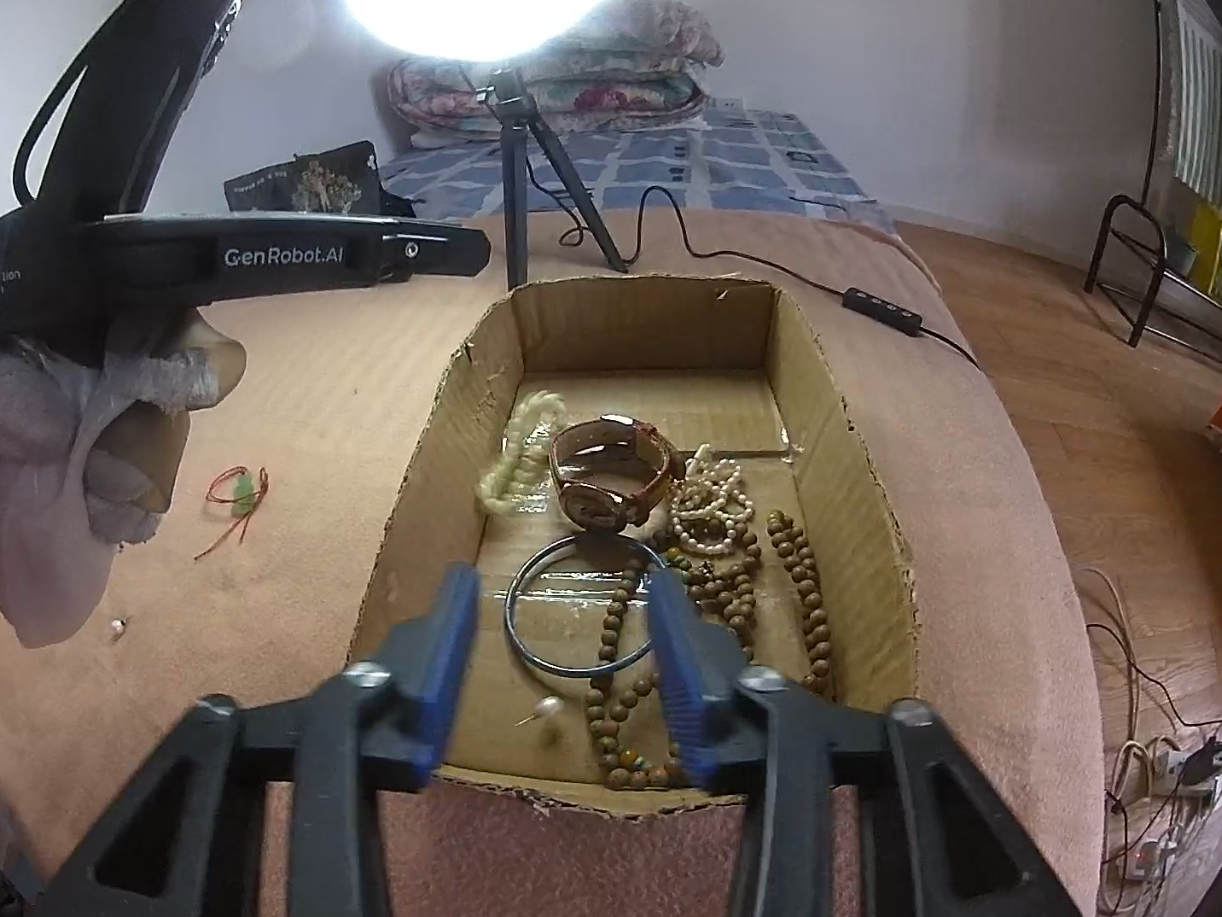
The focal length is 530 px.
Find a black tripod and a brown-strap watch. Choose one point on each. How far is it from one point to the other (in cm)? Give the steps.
Black tripod: pixel (505, 97), depth: about 34.9 cm
Brown-strap watch: pixel (614, 467), depth: about 26.5 cm
Gap in the image plane: about 29.0 cm
Depth gap = 34.9 - 26.5 = 8.4 cm
Straight-line distance = sqrt(gap in the image plane^2 + depth gap^2) = sqrt(29.0^2 + 8.4^2) = 30.2 cm
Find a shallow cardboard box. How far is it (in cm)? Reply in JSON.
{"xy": [713, 359], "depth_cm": 31.2}
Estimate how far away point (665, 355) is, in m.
0.317
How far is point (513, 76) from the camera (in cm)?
33.8
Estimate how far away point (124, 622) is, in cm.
22.6
